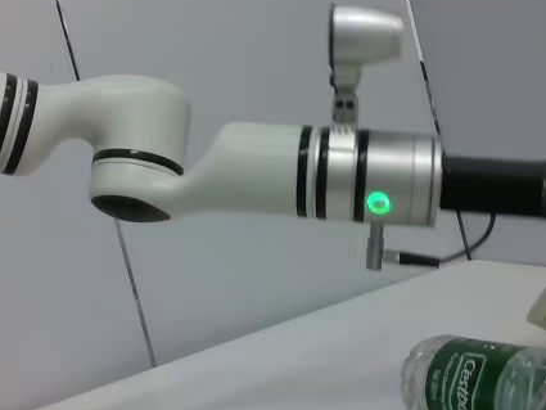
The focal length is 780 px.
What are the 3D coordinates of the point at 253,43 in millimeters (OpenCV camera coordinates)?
(-22, -188, 896)

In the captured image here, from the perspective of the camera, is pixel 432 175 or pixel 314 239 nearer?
pixel 432 175

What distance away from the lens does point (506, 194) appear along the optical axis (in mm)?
447

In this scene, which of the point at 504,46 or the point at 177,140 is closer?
the point at 177,140

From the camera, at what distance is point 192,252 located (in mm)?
882

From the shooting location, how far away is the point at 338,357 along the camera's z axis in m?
0.719

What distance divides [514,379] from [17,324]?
1.874 feet

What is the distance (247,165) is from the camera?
0.468 meters

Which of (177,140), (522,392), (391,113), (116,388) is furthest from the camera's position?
(391,113)

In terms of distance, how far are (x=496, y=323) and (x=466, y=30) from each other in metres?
0.338

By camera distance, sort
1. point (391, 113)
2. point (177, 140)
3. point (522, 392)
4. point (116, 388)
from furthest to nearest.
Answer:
point (391, 113) → point (116, 388) → point (177, 140) → point (522, 392)

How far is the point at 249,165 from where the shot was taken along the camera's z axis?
46.8cm

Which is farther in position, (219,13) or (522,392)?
(219,13)

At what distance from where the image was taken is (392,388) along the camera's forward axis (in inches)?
23.94

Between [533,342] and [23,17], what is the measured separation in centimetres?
59.5

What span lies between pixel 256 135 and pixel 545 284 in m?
0.441

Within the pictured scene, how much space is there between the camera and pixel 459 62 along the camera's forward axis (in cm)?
89.0

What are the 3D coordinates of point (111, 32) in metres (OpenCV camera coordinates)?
(-0.177, -0.189, 0.849)

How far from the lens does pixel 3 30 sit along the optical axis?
2.679ft

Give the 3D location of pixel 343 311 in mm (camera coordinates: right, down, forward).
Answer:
(80, 121, 884)

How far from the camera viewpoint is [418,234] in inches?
37.99

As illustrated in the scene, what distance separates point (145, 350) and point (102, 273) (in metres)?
0.099

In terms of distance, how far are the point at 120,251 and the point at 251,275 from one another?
0.153m
